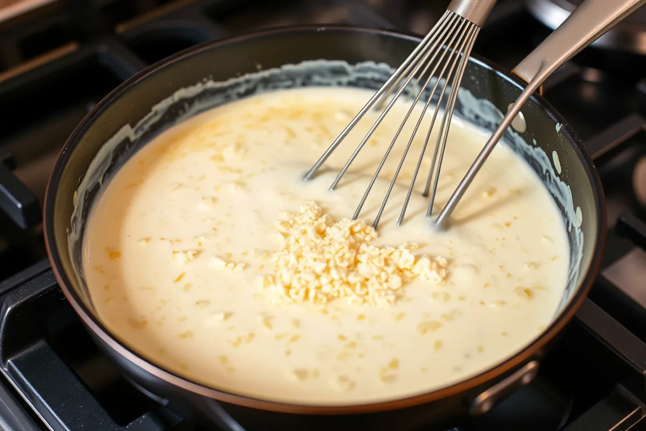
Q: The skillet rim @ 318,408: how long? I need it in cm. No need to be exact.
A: 27
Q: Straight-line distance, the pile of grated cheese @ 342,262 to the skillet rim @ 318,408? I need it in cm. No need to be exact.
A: 11
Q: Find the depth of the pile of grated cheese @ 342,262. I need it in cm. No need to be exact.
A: 59
